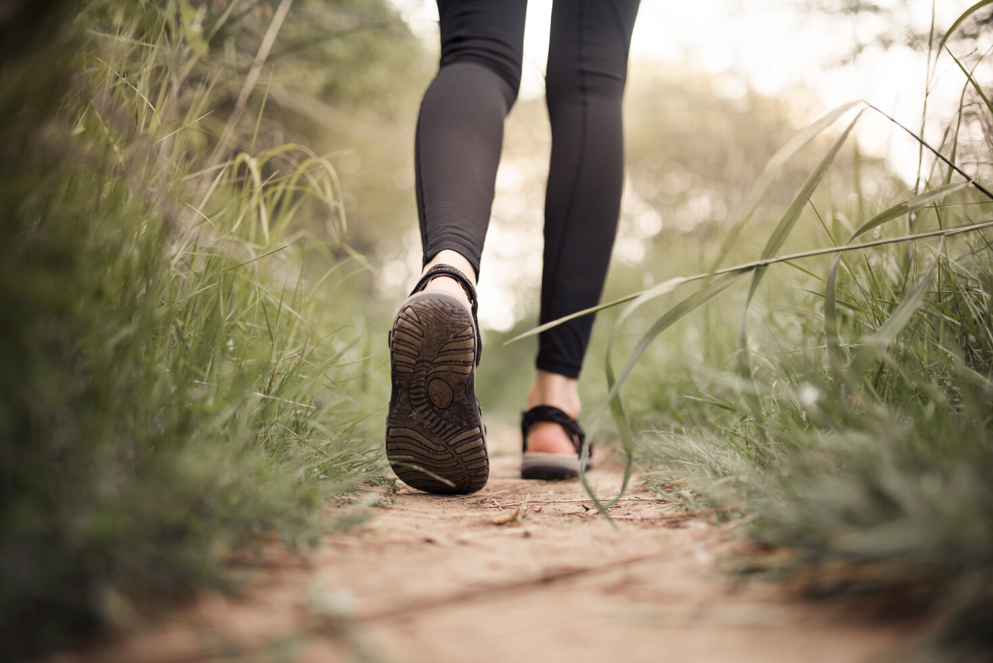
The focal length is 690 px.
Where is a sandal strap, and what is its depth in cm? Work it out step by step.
Location: (465, 287)
Opposite edges: (436, 265), (482, 355)
Span in the image = √((482 - 436)² + (355 - 265)²) = 101 px
Real span ≈ 10.9 cm
Distance from the camera = focal length · real span / span in the image = 690 · 10.9 / 101 = 74.5 cm
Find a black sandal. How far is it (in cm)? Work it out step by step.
Location: (436, 392)
Opposite edges: (434, 267), (438, 491)
Span in the image = √((438 - 434)² + (491 - 267)²) = 224 px
Real span ≈ 23.6 cm
Distance from the camera = focal length · real span / span in the image = 690 · 23.6 / 224 = 72.7 cm
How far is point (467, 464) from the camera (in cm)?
74.9
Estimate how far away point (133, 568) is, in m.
0.394
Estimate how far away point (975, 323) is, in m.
0.681
